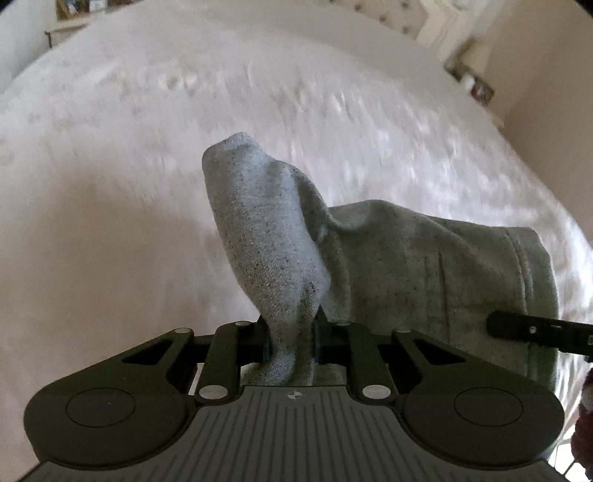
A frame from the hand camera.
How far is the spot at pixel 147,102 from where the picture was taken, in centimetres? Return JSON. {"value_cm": 37}
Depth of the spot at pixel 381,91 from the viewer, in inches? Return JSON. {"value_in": 25}
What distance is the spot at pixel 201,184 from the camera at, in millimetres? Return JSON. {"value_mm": 311}
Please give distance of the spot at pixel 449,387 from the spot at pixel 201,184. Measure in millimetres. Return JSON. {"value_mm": 317}
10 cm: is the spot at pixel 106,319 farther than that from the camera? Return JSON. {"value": true}
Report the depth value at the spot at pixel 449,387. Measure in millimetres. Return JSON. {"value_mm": 57}
